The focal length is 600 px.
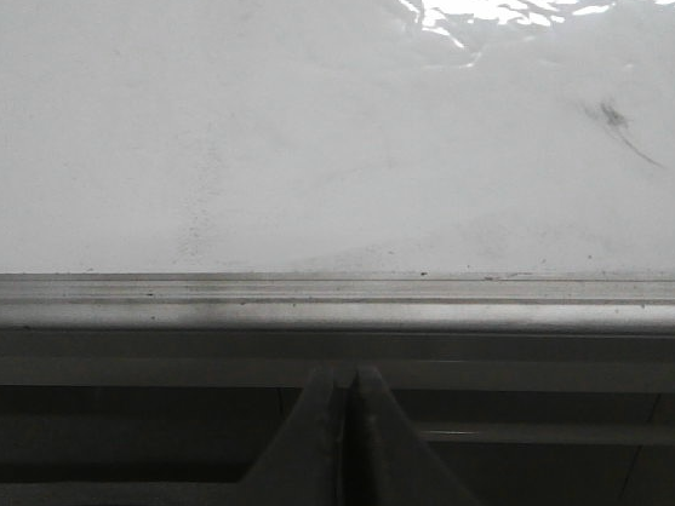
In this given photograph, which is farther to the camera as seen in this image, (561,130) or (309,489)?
(561,130)

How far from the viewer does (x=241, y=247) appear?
21.1 centimetres

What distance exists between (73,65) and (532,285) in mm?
182

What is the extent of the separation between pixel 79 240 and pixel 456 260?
0.437 feet

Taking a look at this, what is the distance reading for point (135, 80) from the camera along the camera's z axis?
0.715ft

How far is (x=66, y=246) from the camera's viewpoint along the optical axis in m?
0.214

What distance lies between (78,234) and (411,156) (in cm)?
12.1

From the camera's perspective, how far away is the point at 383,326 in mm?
204

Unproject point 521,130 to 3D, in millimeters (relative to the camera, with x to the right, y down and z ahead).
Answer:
(65, -43, 209)

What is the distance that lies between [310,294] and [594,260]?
0.320 ft

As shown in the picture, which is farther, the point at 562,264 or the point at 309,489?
the point at 562,264

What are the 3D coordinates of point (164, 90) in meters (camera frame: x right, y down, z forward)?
(-0.063, -0.059, 0.217)

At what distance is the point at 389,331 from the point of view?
0.203 meters

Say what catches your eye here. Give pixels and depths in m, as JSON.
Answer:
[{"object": "rail", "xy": [343, 303], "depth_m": 0.207}]

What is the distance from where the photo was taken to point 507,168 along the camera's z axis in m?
0.208

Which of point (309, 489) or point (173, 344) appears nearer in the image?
point (309, 489)

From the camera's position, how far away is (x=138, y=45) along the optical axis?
0.719 ft

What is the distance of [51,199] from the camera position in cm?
21.6
